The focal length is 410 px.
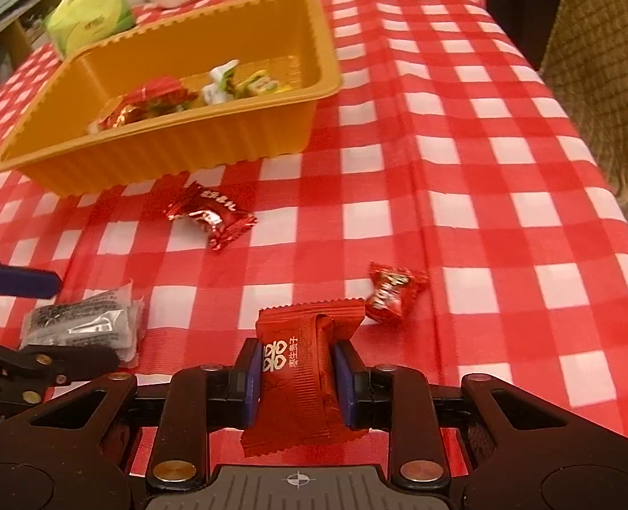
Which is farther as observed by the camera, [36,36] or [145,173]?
[36,36]

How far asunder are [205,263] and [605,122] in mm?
845

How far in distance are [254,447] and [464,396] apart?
2.89 inches

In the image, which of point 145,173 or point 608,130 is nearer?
point 145,173

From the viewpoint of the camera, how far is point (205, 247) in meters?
0.26

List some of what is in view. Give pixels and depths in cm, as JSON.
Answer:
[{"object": "red snack packet", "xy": [296, 366], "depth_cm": 13.0}, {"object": "tray", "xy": [177, 148], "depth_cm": 27.6}, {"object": "green tissue pack", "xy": [90, 17], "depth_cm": 50.9}]

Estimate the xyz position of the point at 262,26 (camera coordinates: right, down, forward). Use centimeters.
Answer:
(-4.9, -22.6, 37.2)

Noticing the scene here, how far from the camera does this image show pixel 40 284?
221 millimetres

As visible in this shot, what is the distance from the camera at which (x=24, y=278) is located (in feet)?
0.69

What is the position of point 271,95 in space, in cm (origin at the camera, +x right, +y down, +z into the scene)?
(-2.4, -9.4, 23.5)

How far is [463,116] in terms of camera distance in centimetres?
29.9

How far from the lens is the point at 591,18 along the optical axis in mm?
618

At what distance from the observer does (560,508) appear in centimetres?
4.4

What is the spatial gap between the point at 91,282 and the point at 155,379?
92 millimetres

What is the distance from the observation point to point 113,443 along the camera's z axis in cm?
6.7

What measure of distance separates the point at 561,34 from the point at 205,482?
103.2cm

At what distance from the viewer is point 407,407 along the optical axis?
7.9 cm

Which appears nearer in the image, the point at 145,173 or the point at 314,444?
the point at 314,444
